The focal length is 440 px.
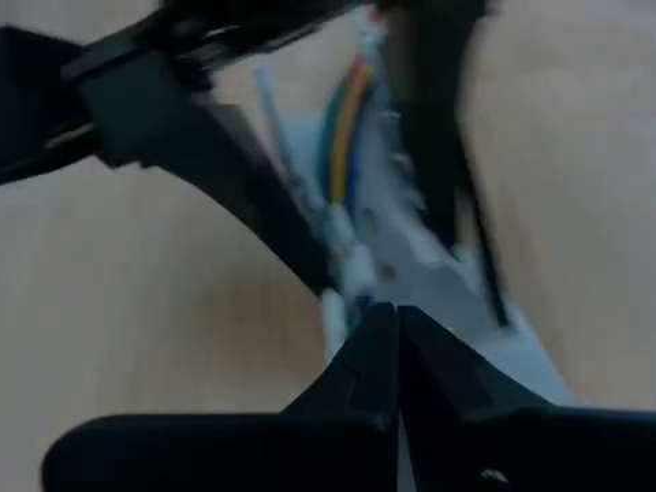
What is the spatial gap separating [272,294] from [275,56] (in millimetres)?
111

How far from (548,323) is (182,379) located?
0.373 ft

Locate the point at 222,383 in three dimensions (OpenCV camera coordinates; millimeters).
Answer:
(-33, 43, 141)

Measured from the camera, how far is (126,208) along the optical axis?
180 millimetres

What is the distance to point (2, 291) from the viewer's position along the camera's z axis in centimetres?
17.6

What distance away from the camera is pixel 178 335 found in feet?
0.496

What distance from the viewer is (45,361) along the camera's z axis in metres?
0.158

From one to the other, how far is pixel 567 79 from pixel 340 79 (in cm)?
8.7

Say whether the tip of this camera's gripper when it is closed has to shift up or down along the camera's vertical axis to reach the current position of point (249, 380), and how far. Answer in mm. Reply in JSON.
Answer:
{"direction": "down", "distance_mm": 23}

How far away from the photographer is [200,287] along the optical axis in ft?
0.515

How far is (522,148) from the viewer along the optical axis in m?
0.151

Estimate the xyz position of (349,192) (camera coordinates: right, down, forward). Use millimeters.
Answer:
(7, -17, 138)

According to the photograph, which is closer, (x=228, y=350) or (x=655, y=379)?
(x=655, y=379)

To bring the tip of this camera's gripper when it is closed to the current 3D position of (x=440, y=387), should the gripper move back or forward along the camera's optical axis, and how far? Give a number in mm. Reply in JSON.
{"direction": "back", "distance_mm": 42}

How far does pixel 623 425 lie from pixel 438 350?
0.044m

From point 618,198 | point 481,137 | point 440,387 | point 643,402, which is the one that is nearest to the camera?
point 440,387

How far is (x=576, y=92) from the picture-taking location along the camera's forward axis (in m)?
0.156

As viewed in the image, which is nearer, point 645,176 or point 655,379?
point 655,379

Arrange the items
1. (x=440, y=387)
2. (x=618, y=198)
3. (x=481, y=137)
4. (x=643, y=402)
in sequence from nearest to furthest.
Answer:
(x=440, y=387), (x=643, y=402), (x=618, y=198), (x=481, y=137)

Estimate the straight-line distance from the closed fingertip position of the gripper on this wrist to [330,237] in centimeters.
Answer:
4.1

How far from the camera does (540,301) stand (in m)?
0.129

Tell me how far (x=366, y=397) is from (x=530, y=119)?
5.22 inches

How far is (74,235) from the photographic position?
18.0 centimetres

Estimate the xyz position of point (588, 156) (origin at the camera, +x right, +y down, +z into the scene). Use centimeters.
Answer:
(8.7, -3.0, 14.5)

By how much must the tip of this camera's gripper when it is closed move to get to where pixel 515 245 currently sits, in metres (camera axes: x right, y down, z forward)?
(0.043, -0.019, 0.029)

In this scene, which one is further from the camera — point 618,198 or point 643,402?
point 618,198

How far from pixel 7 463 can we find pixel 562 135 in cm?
21.2
